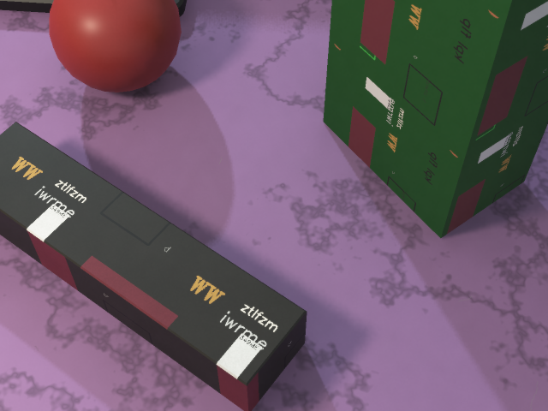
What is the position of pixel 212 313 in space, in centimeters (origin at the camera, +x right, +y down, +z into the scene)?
(-2.8, 5.0, 39.3)

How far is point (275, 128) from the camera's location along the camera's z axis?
501mm

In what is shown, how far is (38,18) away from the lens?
554 mm

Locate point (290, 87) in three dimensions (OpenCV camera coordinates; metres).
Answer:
(0.010, -0.072, 0.520)

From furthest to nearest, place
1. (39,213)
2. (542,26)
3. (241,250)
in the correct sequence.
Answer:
1. (241,250)
2. (39,213)
3. (542,26)

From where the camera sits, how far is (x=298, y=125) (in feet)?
1.65

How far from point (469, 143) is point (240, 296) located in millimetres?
127

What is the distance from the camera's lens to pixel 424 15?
0.37 metres

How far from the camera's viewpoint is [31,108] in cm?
51.0

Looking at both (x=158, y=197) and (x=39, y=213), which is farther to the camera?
(x=158, y=197)

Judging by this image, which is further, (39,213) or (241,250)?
(241,250)

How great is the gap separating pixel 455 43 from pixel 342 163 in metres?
0.14

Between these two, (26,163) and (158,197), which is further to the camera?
(158,197)

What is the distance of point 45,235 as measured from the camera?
0.42 metres

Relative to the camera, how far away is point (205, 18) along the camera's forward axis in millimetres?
554

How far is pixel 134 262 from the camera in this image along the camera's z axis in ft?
1.34

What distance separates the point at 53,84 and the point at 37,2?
0.07 meters

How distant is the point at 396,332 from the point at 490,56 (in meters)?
0.15

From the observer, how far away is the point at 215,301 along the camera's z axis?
39.6 centimetres

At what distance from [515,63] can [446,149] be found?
0.06 metres

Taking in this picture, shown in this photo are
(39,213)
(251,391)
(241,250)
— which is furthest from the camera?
(241,250)

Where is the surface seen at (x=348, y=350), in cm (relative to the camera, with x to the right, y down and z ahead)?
(3.7, 7.2, 42.1)

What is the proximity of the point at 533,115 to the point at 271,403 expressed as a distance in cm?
18.9
